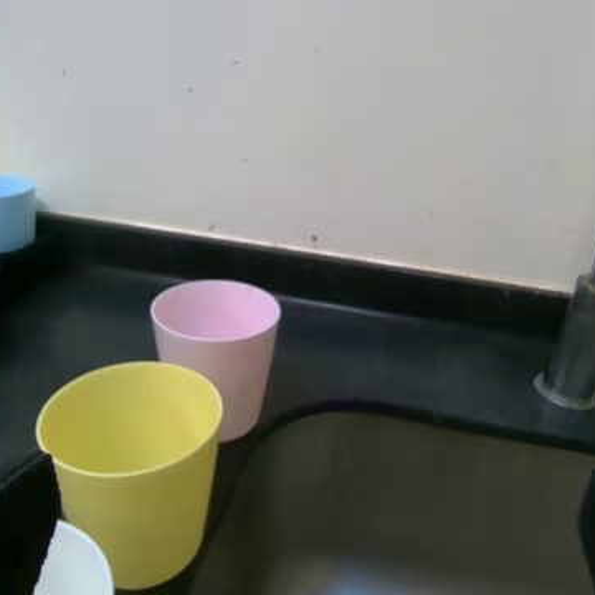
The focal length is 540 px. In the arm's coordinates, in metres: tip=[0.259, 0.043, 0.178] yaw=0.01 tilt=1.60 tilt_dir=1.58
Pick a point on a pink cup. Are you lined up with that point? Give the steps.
Pink cup: pixel (215, 354)
Spot straight below the gripper: below the image
Gap right in the image ~ -0.057 m
Gap up in the image ~ 0.177 m
Image right, in the arm's axes = (cos(yaw), sin(yaw)) = (cos(0.01), sin(0.01)) = (1.000, 0.010)
Image up, in the arm's axes = (-sin(yaw), cos(yaw)) = (-0.010, 1.000)
Move = gap right * image right + gap up * image up = -0.057 * (1.000, 0.010) + 0.177 * (-0.010, 1.000) = (-0.059, 0.176) m
New position = tip + move = (0.259, 0.043) + (-0.059, 0.176) = (0.200, 0.219) m
Distance to move = sqrt((-0.059)**2 + 0.176**2) = 0.186 m
Lined up (within 0.02 m)? 0.186 >= 0.02, so no
